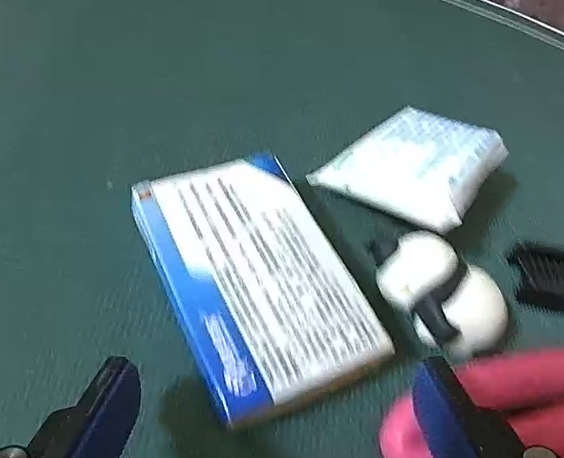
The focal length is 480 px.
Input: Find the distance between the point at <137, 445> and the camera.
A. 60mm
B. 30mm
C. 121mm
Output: C. 121mm
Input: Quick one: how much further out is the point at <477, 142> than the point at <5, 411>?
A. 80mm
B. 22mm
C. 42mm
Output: A. 80mm
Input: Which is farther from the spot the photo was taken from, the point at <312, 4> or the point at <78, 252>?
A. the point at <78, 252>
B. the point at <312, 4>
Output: B. the point at <312, 4>
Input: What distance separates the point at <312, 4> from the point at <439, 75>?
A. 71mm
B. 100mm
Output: B. 100mm
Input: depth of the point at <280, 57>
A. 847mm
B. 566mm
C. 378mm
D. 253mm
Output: D. 253mm
